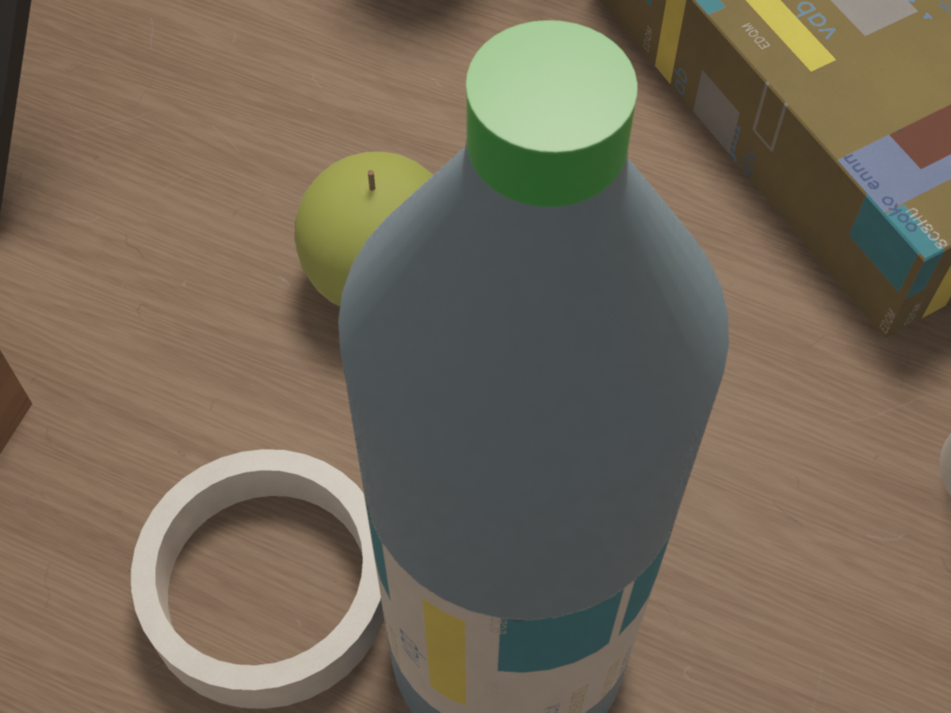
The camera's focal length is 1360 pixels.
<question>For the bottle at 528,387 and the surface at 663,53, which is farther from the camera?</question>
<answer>surface at 663,53</answer>
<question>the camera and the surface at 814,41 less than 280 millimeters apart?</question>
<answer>No.</answer>
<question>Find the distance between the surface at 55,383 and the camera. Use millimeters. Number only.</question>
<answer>562</answer>
